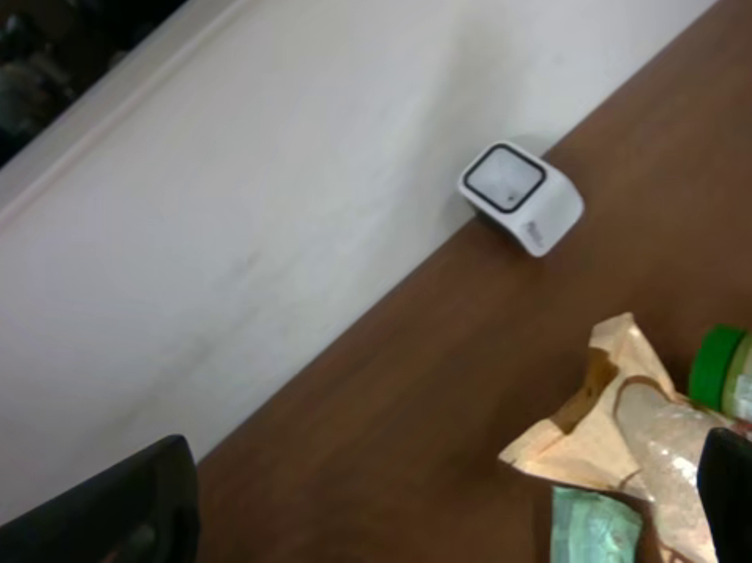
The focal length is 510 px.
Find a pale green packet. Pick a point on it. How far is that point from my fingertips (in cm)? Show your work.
Where the fingertips would meet: at (445, 461), depth ≈ 9.5 cm
Pale green packet: at (595, 524), depth ≈ 37.5 cm
Forward = object depth − fingertip depth = 37.5 − 9.5 = 28.0 cm
Right of the fingertips ≈ 10.7 cm
Down from the fingertips ≈ 14.6 cm
Distance = √(forward² + right² + down²) = √(28.0² + 10.7² + 14.6²) = 33.3 cm
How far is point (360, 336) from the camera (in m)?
0.686
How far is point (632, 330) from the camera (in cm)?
40.3
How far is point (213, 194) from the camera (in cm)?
53.9
